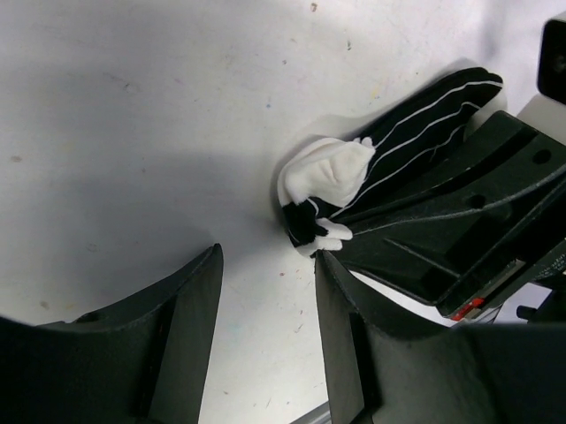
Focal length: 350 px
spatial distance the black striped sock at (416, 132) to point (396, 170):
2 cm.
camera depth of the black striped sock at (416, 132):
20 cm.
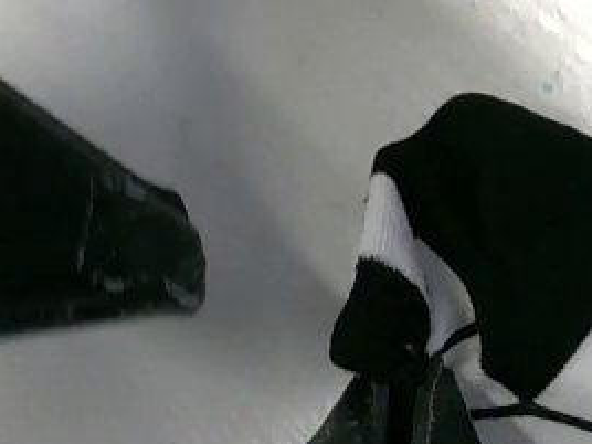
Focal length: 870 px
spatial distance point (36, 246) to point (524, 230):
8 cm.
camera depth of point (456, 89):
16 cm.
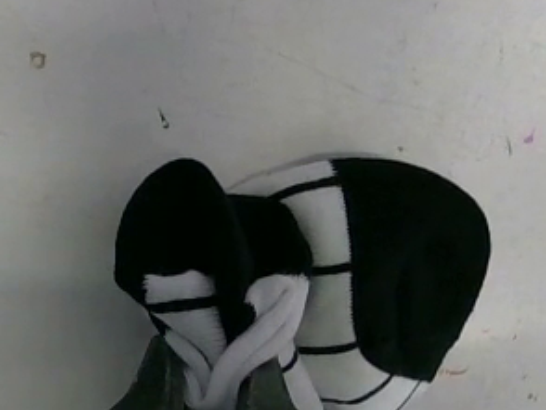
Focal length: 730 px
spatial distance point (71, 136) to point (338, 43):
6 cm.
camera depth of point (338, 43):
16 cm.
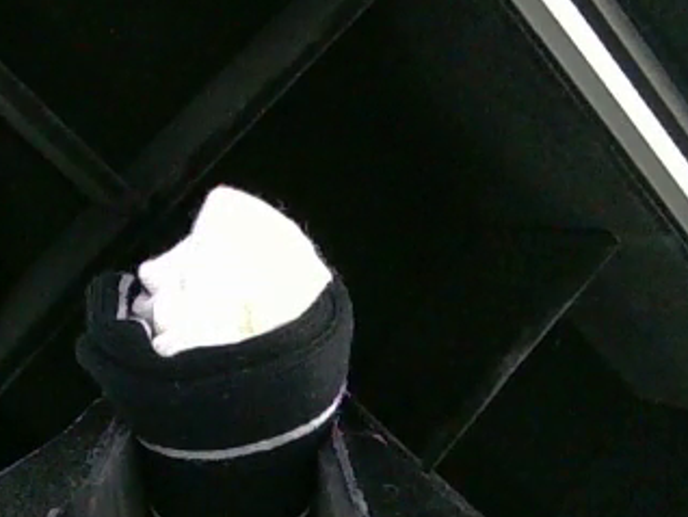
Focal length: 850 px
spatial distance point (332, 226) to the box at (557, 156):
6 cm.
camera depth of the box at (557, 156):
20 cm.
